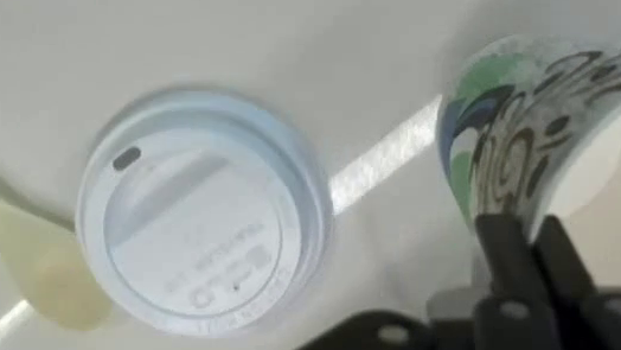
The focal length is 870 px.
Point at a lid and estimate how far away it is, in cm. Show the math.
Position in the image: (205, 191)
Endpoints: (90, 158), (314, 270)
Size in pixels = √((314 − 90)² + (270 − 158)²) = 250 px
Actual size ≈ 8.8 cm
Depth = focal length × actual size ÷ size in pixels = 870 × 8.8 ÷ 250 = 30.6 cm
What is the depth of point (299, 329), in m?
0.338
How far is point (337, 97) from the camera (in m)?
0.304
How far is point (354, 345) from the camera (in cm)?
11.7
